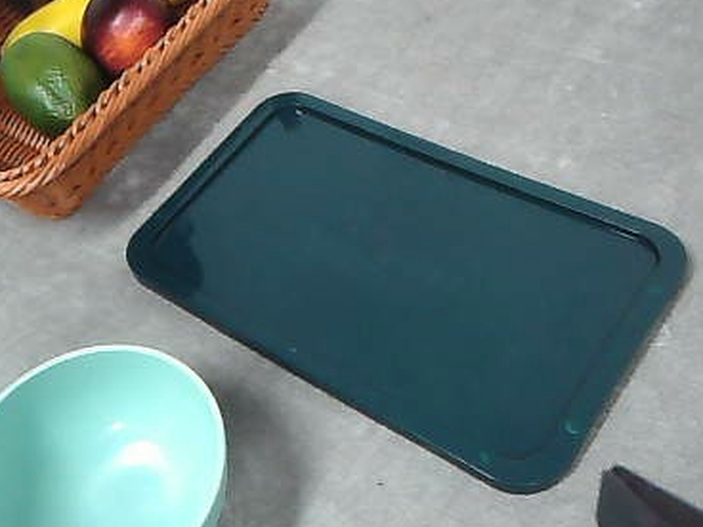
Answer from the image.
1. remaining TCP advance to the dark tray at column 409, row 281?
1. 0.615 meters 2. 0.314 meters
2
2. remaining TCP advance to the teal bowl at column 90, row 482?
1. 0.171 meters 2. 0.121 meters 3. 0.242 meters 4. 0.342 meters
3
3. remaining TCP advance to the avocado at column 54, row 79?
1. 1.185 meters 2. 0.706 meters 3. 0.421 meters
3
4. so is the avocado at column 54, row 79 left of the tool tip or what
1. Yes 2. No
1
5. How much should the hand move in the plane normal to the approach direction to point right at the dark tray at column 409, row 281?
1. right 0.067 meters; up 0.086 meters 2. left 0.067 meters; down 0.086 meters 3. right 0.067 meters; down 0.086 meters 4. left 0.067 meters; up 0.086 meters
3
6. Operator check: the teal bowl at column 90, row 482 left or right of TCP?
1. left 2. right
1
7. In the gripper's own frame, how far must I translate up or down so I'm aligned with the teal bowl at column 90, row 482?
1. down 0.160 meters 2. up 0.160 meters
1
